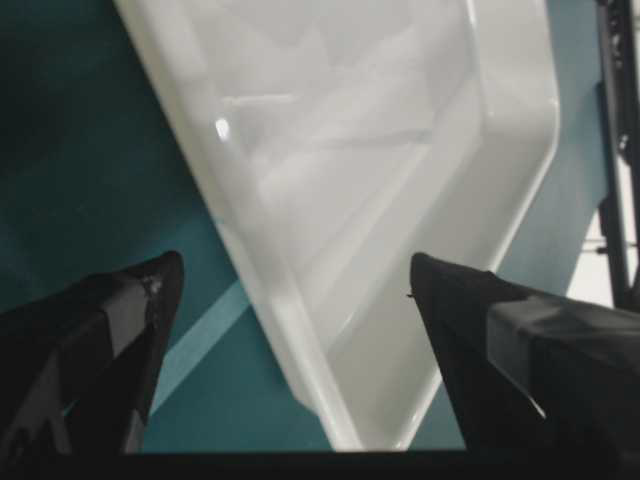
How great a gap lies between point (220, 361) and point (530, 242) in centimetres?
33.3

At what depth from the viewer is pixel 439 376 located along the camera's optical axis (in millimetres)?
257

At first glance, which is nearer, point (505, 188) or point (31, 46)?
point (31, 46)

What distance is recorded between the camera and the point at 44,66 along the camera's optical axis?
0.517 feet

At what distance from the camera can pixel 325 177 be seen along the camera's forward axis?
25.7 centimetres

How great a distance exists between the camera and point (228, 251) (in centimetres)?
21.3

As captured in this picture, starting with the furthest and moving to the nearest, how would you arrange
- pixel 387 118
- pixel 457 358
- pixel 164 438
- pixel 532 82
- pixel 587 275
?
pixel 587 275 > pixel 532 82 > pixel 387 118 > pixel 164 438 > pixel 457 358

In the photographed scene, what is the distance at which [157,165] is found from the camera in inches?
7.45

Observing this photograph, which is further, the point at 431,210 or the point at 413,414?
the point at 431,210

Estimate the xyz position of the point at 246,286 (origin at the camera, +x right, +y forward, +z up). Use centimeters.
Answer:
(-2.1, 21.7, -1.6)

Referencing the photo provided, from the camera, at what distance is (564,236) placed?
1.832 ft

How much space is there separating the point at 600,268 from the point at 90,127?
0.707 meters

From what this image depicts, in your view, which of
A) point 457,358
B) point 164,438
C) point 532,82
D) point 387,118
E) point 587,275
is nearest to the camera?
point 457,358

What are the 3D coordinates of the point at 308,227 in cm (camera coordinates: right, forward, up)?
(0.1, 24.9, 0.5)

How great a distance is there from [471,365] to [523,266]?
0.357 meters

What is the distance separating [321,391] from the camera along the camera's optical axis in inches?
7.59

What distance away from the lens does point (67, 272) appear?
0.168 meters

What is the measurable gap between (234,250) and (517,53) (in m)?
0.247

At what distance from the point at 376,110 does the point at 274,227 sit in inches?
3.44

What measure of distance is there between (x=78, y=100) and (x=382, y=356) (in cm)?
16.0

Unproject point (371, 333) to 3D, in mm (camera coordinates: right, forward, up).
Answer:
(28, 274, -40)

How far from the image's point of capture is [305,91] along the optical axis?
24.3cm

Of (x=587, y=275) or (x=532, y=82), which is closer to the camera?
(x=532, y=82)
